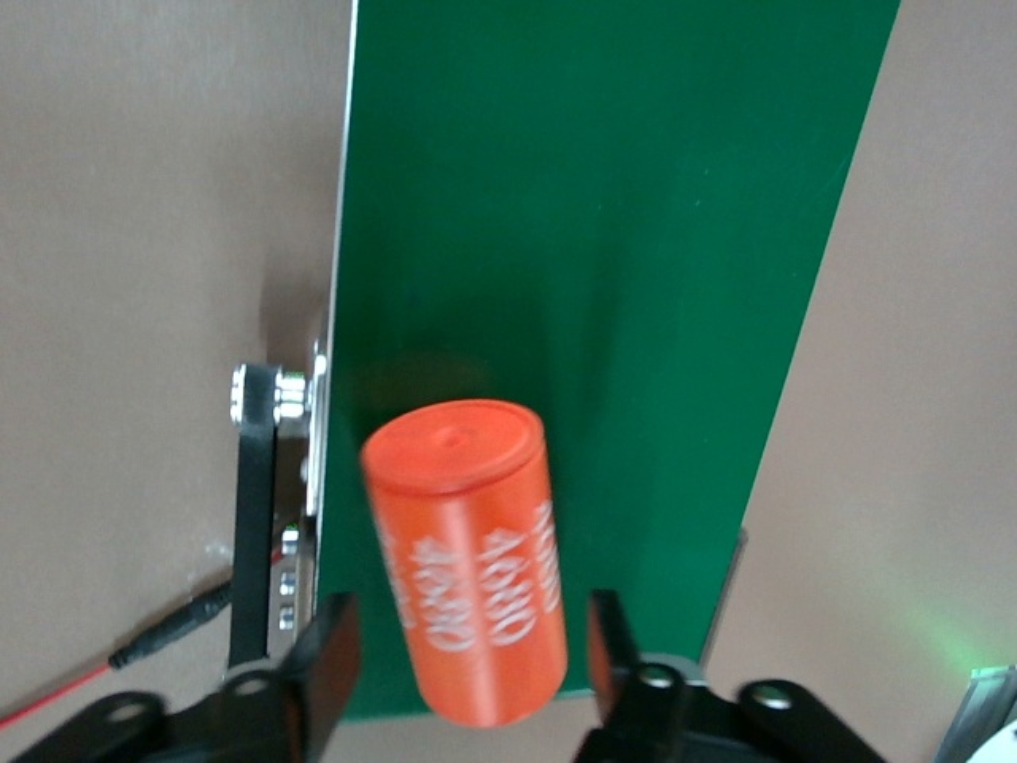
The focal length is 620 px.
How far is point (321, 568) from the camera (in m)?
0.183
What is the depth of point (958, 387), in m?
0.335
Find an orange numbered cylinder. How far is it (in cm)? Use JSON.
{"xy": [471, 555], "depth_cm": 14.5}
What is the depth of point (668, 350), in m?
0.189
